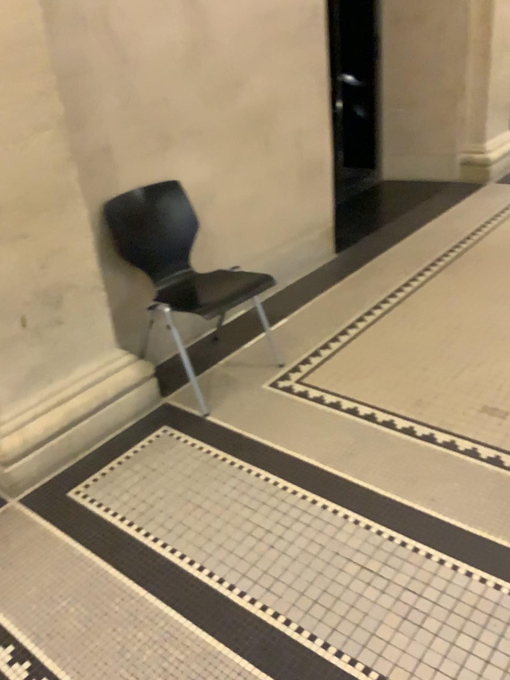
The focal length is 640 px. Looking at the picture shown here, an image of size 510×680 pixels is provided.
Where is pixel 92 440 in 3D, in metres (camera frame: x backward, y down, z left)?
(-2.48, 0.39, 0.63)

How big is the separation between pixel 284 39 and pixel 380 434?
2058 millimetres

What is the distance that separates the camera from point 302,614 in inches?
68.3

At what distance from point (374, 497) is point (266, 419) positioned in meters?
0.59

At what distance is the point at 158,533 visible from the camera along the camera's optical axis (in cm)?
205

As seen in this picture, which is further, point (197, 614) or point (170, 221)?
point (170, 221)

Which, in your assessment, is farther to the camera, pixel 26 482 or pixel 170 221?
pixel 170 221

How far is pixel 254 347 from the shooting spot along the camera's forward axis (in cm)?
306

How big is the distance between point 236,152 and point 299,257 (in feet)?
2.77

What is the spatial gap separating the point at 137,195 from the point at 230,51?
0.85 metres

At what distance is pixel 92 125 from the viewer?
8.09 ft

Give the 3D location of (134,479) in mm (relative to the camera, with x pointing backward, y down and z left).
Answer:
(-2295, 498, 430)

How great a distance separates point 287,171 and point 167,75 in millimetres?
972

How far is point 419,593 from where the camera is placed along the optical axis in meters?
1.75

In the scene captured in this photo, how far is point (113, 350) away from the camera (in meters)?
2.59

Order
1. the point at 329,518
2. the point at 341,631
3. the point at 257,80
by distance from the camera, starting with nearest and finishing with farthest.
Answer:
the point at 341,631, the point at 329,518, the point at 257,80

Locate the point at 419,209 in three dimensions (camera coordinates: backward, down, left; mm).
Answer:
(-4652, -945, -1192)

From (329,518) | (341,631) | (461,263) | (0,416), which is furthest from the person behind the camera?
(461,263)

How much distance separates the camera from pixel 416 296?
11.1 feet

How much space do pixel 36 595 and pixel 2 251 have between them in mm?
1082

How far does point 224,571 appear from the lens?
74.4 inches

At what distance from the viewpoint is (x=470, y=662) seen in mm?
1566

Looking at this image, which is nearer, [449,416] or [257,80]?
[449,416]
